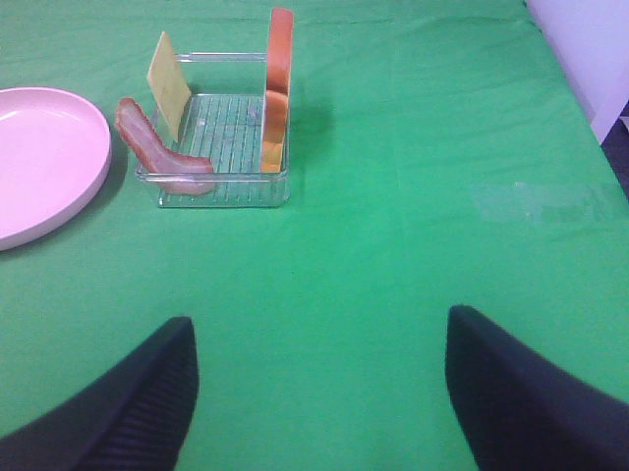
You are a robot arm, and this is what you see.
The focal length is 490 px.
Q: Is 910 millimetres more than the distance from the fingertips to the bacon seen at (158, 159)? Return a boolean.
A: true
